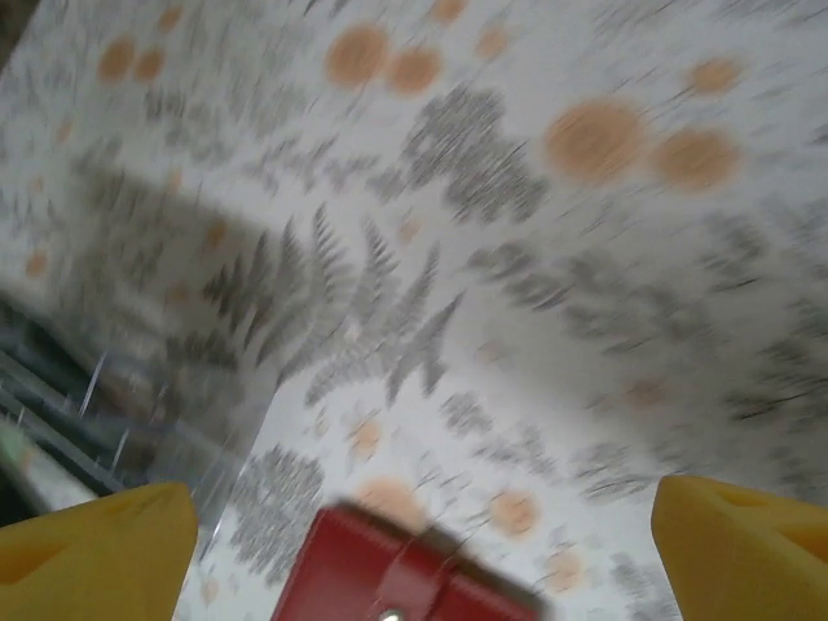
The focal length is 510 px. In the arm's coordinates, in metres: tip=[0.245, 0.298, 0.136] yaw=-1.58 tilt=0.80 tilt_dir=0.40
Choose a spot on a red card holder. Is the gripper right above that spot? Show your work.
Red card holder: pixel (357, 572)
Going straight down, the gripper lands at: (538, 473)
Error right in the image ≈ -0.074 m
Error up in the image ≈ -0.039 m
Image right, in the arm's axes = (cos(yaw), sin(yaw)) = (cos(-1.58), sin(-1.58)) = (-0.009, -1.000)
Image up, in the arm's axes = (-sin(yaw), cos(yaw)) = (1.000, -0.009)
Move = error right · image right + error up · image up = -0.074 · (-0.009, -1.000) + (-0.039) · (1.000, -0.009) = (-0.038, 0.074) m
New position = tip + move = (0.245, 0.298) + (-0.038, 0.074) = (0.207, 0.372) m
Length of the move = √((-0.038)² + 0.074²) = 0.083 m
Lined up (within 0.02 m)? 0.083 ≥ 0.02, so no
